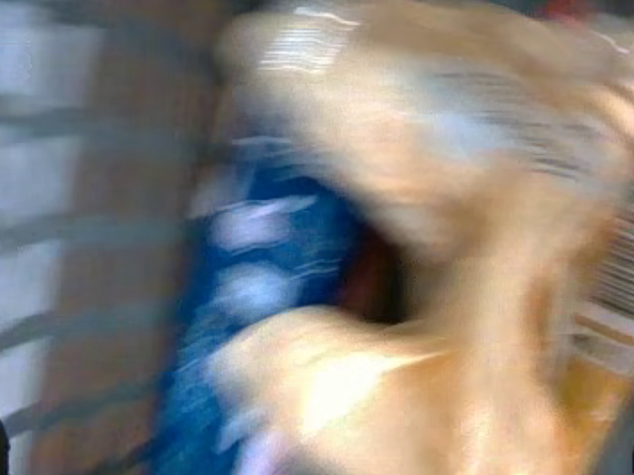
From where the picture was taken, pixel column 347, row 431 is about eighteen centimetres away.
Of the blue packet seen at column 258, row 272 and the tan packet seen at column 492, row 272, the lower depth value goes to the tan packet.
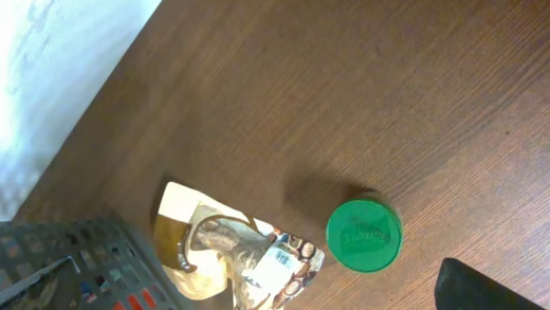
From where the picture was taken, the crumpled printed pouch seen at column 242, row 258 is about forty centimetres away.
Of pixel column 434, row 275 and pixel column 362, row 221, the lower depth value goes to pixel column 362, row 221.
